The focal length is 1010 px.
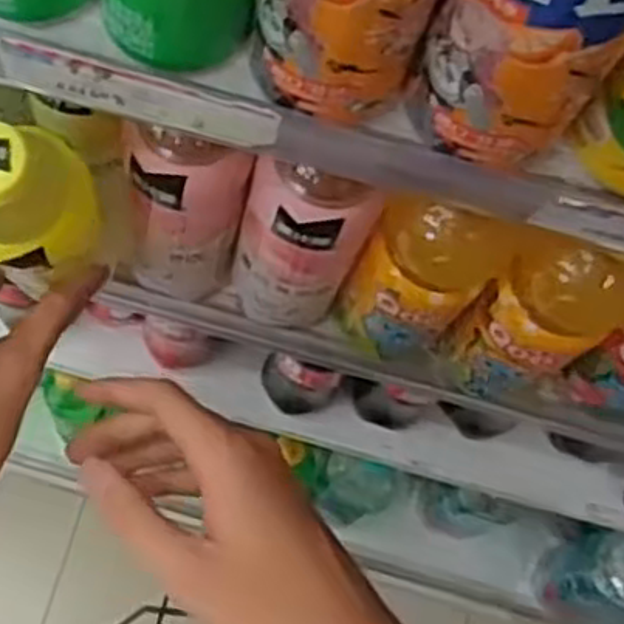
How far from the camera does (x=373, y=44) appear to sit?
1.001 feet

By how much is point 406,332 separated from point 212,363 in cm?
34.2

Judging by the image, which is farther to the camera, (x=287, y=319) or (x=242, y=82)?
(x=287, y=319)

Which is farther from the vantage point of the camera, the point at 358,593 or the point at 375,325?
the point at 375,325

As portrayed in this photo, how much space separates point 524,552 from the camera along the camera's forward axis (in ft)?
3.83

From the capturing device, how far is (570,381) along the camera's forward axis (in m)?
0.57

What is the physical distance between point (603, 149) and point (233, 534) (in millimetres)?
203

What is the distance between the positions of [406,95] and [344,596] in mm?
195

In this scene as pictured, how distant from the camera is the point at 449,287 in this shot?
47.5 cm

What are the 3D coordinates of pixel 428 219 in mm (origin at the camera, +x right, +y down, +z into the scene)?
(50, -41, 445)

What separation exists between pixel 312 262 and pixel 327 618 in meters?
0.18

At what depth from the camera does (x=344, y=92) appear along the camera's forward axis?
0.33 m

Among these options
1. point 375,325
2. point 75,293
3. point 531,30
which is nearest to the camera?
point 531,30

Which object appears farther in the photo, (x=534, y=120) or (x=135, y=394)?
(x=135, y=394)

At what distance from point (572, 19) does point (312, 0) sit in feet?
0.24

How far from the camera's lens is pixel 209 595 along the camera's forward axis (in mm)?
408

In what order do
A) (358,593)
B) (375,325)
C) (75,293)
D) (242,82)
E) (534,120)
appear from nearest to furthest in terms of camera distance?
(534,120), (242,82), (358,593), (75,293), (375,325)

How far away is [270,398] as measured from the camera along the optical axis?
2.840 ft

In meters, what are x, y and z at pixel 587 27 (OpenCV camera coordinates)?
(0.073, -0.076, 0.272)

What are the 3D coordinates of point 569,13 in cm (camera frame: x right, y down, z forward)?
(6.6, -7.8, 26.5)

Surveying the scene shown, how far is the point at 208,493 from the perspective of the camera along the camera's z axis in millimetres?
414

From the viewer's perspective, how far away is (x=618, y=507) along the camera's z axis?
87.1 centimetres

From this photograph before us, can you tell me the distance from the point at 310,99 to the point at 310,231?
113 mm
